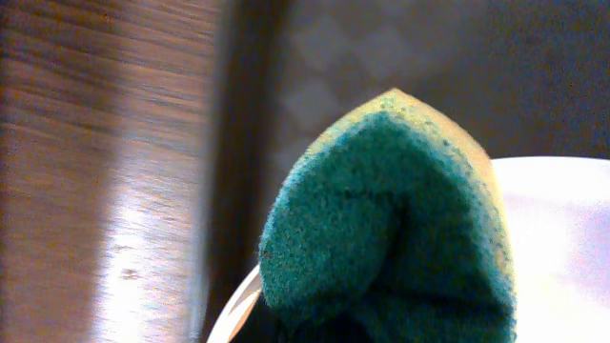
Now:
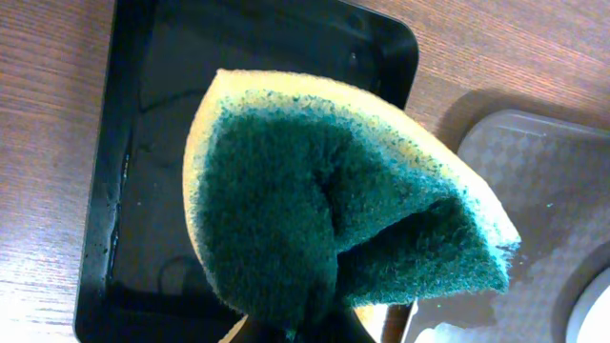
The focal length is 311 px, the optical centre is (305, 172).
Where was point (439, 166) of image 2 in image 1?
moved
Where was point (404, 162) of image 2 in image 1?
moved
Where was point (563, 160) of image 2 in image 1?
out of view
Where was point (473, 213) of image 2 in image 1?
moved
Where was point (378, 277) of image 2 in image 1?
moved
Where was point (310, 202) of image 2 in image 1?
moved
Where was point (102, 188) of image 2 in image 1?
out of view
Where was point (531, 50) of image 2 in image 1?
out of view
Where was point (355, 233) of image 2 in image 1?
moved
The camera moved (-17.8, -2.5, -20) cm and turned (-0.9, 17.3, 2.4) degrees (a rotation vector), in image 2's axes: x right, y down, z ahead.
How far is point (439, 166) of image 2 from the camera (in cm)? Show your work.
In image 1: it moved, so can't triangulate
Estimated depth ~ 6.6 cm
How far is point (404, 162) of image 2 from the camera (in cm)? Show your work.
In image 1: it moved, so can't triangulate
Estimated depth ~ 6.6 cm
